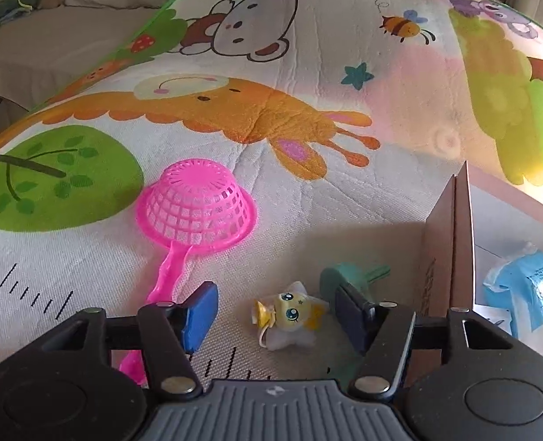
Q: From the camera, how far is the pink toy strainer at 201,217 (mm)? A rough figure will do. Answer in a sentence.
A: From the viewpoint of this photo, the pink toy strainer at 201,217 is 193 mm away.
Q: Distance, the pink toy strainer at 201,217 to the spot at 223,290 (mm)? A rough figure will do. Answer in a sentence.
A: The pink toy strainer at 201,217 and the spot at 223,290 sit about 45 mm from each other.
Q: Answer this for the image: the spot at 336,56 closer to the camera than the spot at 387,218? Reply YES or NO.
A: NO
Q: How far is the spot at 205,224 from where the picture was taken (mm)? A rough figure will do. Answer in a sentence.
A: The spot at 205,224 is at a depth of 194 mm.
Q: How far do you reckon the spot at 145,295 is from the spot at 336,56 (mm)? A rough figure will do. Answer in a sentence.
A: The segment joining the spot at 145,295 and the spot at 336,56 has a length of 413 mm.
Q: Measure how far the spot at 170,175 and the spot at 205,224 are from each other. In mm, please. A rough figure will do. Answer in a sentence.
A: The spot at 170,175 and the spot at 205,224 sit about 40 mm from each other.
